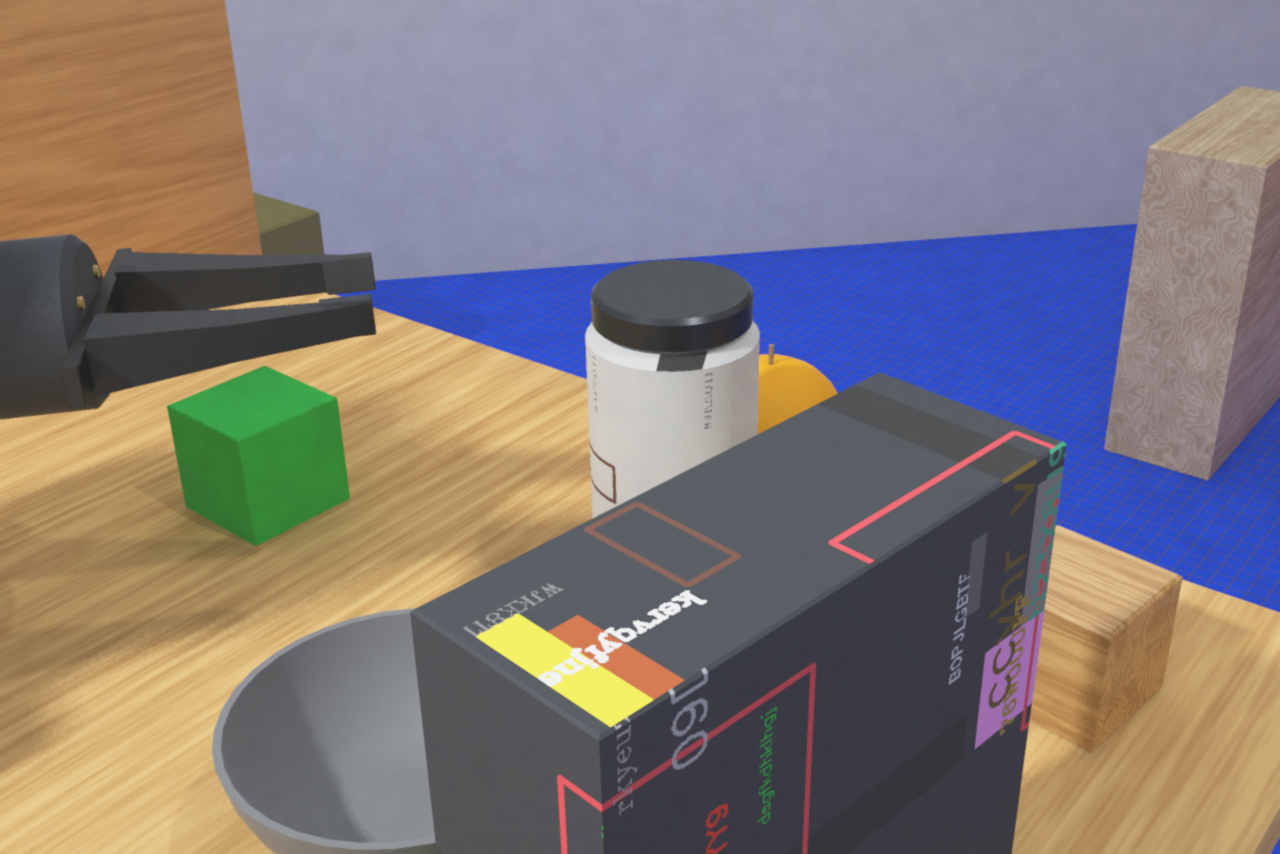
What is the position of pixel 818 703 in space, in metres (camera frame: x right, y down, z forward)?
(0.040, 0.062, 0.332)

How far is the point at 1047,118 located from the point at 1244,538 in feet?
4.51

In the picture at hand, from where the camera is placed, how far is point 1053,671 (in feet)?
1.86

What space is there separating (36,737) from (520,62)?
8.807 ft

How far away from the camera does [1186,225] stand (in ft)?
7.58

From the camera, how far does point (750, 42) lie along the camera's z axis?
125.05 inches

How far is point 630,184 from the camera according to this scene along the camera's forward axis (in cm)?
328.3

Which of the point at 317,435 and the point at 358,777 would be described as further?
the point at 317,435

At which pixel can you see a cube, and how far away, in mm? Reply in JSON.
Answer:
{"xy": [259, 453], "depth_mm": 693}

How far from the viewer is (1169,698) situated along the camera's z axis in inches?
23.49

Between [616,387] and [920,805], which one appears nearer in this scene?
[920,805]

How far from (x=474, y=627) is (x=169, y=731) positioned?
0.33 metres

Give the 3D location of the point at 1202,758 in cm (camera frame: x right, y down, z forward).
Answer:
(21.4, 12.6, 56.5)

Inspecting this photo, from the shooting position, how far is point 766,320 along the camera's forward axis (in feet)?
10.06

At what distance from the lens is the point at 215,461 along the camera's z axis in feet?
2.31

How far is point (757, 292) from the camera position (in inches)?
125.84

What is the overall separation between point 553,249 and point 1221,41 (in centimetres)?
157.7

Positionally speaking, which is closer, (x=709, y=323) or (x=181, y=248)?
(x=709, y=323)
